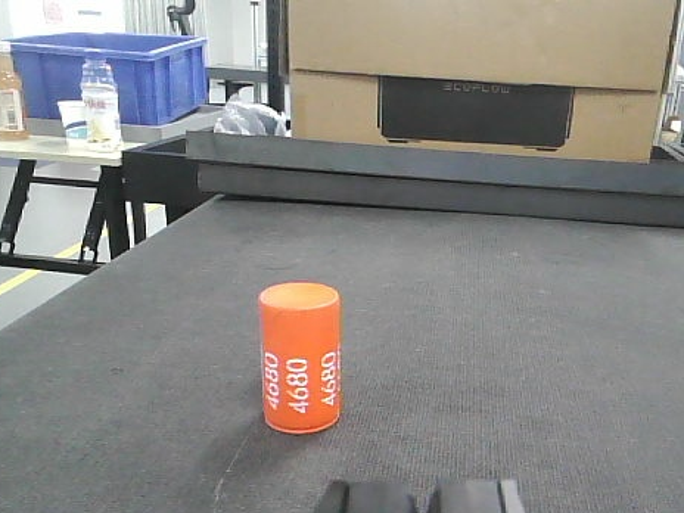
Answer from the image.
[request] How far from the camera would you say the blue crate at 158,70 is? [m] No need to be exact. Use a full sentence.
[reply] The estimated depth of the blue crate at 158,70 from the camera is 1.48 m.
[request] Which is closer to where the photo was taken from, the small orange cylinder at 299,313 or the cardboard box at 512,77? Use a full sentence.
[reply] The small orange cylinder at 299,313 and the cardboard box at 512,77 differ in depth, and the closer of them is the small orange cylinder.
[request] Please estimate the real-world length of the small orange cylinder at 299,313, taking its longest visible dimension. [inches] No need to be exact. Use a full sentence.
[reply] Measured along its longest side, the small orange cylinder at 299,313 is about 3 in.
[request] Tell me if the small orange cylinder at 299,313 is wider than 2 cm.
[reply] Yes
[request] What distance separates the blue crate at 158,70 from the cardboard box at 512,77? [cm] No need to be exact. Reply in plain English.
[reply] Straight-line distance, the blue crate at 158,70 to the cardboard box at 512,77: 90 cm.
